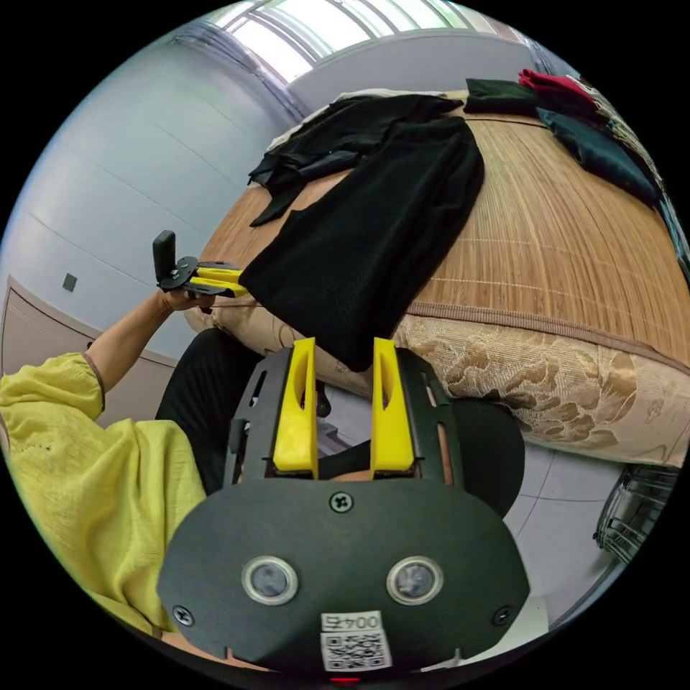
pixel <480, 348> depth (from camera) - 0.189 m
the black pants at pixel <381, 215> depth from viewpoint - 0.277 m
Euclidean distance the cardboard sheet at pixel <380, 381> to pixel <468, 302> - not in this picture
